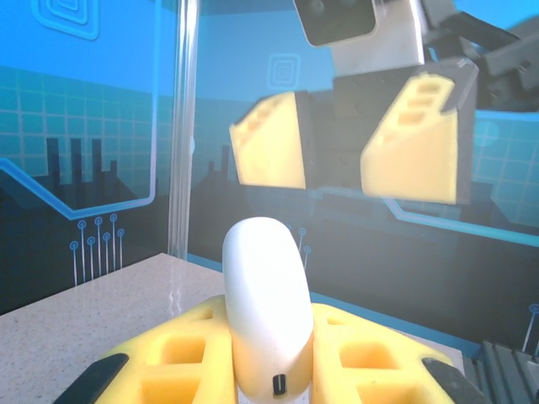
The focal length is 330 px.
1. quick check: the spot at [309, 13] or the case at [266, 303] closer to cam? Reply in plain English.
I'd say the case at [266, 303].
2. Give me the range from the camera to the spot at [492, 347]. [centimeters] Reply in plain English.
Around 59.0 cm.
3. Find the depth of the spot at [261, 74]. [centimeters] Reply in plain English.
Approximately 73.7 cm.
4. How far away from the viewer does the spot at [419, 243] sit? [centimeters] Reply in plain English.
It's roughly 63.6 cm from the lens.
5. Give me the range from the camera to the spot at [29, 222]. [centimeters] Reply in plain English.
The depth is 56.4 cm.
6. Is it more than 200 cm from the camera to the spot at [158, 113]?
no
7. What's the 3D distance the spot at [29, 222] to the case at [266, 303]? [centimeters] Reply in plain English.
About 64.7 cm.
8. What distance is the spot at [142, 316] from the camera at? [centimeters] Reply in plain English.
It's 58.0 cm away.
